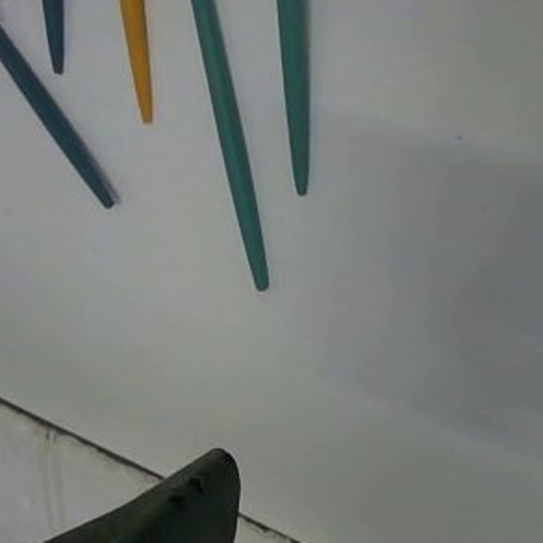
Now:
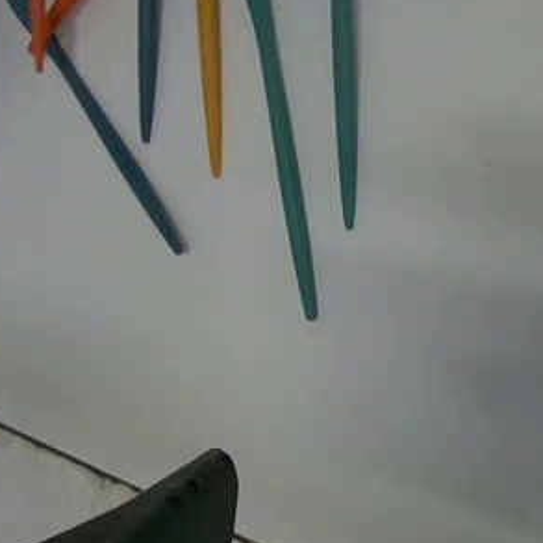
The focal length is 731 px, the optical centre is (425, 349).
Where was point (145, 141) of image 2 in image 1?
[58, 72]
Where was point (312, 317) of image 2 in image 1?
[263, 287]
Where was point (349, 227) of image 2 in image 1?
[302, 193]
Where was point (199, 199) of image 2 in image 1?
[127, 146]
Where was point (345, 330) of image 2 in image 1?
[300, 303]
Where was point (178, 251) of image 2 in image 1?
[109, 204]
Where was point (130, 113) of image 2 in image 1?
[37, 37]
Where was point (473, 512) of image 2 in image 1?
[437, 492]
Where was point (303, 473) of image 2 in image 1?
[259, 441]
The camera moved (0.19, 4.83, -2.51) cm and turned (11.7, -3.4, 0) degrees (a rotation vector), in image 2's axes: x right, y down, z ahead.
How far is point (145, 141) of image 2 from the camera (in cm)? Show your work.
Match in image 1: (58, 72)
Lens distortion: small
Without the rotation = (58, 72) rotated by (-11.7, 3.4, 0) degrees = (128, 237)
Shift in y = 237 - 141 = 96 px
Pixels from centre = 237 - 349 = -112 px
Depth = (focal length * move down - pixels from centre * move ahead) / shift = (731 * 4.83 - (-112) * (-2.51)) / 96 = (3530.73 - 281.12) / 96 = 3249.61 / 96 = 33.9 cm
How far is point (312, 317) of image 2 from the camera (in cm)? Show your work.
Match in image 1: (263, 287)
Lens distortion: small
Without the rotation = (263, 287) rotated by (-11.7, 3.4, 0) degrees = (308, 437)
Shift in y = 437 - 317 = 120 px
Pixels from centre = 437 - 349 = 88 px
Depth = (focal length * move down - pixels from centre * move ahead) / shift = (731 * 4.83 - 88 * (-2.51)) / 120 = (3530.73 - (-220.88)) / 120 = 3751.61 / 120 = 31.3 cm
